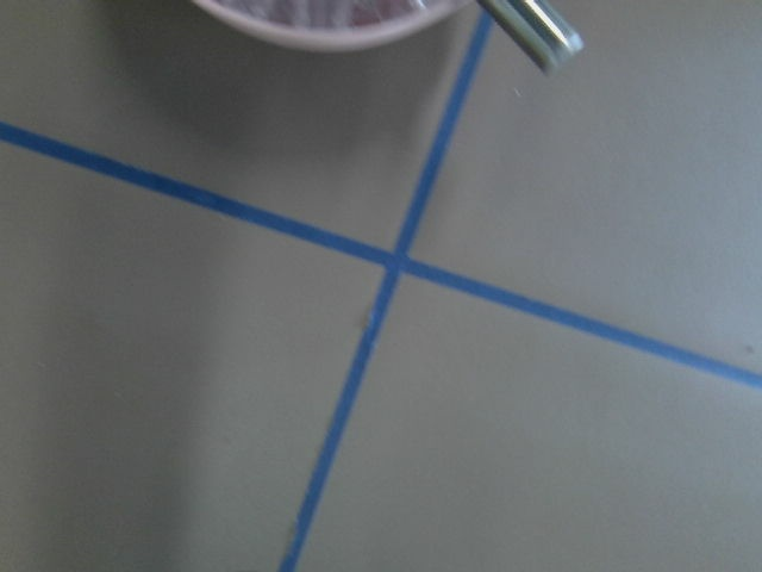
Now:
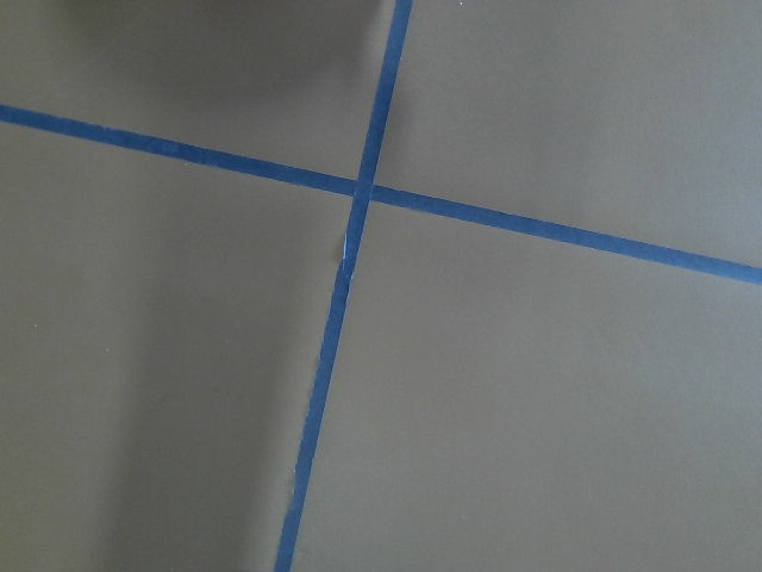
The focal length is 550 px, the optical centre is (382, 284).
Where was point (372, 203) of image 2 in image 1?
[403, 275]
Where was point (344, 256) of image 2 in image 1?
[369, 323]
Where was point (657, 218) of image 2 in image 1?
[656, 318]
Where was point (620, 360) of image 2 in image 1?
[604, 441]
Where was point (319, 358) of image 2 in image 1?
[333, 417]
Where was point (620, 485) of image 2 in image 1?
[586, 548]
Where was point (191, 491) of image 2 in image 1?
[193, 533]
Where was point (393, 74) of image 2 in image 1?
[440, 152]
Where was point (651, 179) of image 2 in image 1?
[657, 282]
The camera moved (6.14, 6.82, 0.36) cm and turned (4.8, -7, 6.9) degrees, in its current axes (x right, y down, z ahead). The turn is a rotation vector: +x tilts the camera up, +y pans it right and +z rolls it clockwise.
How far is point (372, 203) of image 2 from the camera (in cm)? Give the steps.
Same point in image 1: (403, 275)
Lens distortion: small
With the camera's turn undone = (403, 275) rotated by (-4.8, 7, -6.9) degrees = (472, 315)
Shift in y = 315 − 203 = 112 px
Pixels from centre = 315 − 284 = 31 px
Depth = (focal length × move down − pixels from centre × move ahead) / shift = (550 × 6.82 − 31 × 0.36) / 112 = (3751 − 11.16) / 112 = 3739.84 / 112 = 33.4 cm
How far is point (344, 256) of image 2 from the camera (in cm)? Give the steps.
Same point in image 1: (369, 323)
Lens distortion: small
With the camera's turn undone = (369, 323) rotated by (-4.8, 7, -6.9) degrees = (444, 367)
Shift in y = 367 − 256 = 111 px
Pixels from centre = 367 − 284 = 83 px
Depth = (focal length × move down − pixels from centre × move ahead) / shift = (550 × 6.82 − 83 × 0.36) / 111 = (3751 − 29.88) / 111 = 3721.12 / 111 = 33.5 cm
